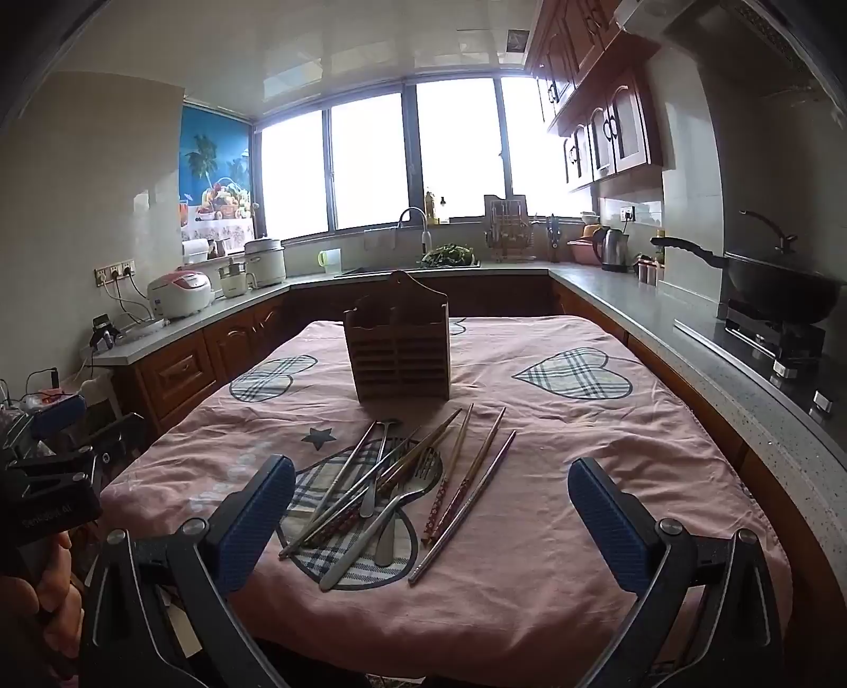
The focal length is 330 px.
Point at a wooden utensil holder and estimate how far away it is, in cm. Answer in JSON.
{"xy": [398, 328], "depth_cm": 44.8}
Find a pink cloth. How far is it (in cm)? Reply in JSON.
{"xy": [519, 603], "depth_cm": 18.0}
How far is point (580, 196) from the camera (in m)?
1.94
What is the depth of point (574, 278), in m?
1.17
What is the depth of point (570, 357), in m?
0.58
